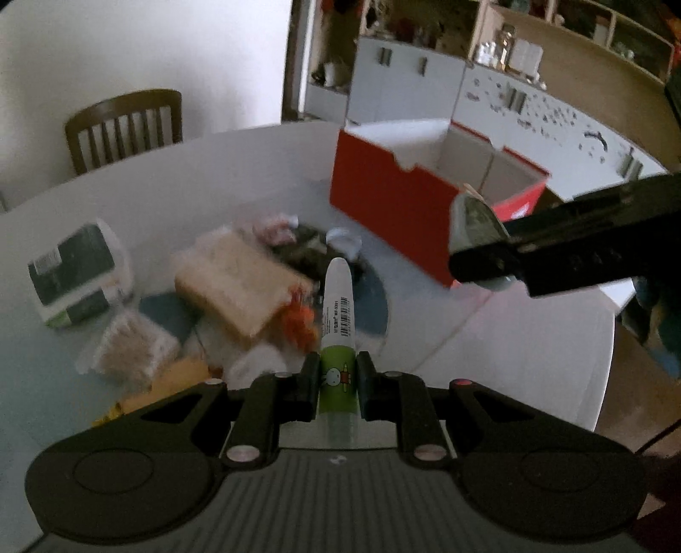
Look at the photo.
Need depth of the red box at [396, 204] from the camera. In inches, please.
Answer:
roughly 13.6 inches
Need depth of the point at [428, 317] from the camera. In inches, please.
Answer:
roughly 12.1 inches
distance camera the point at [215, 143]
In inches, please.
Answer:
roughly 21.3 inches
Is the point at [525, 471] further away from the camera than the point at [496, 170]?
Answer:
no
From this vantage point, how far off is the point at [442, 109] in inches?
Answer:
roughly 74.3 inches
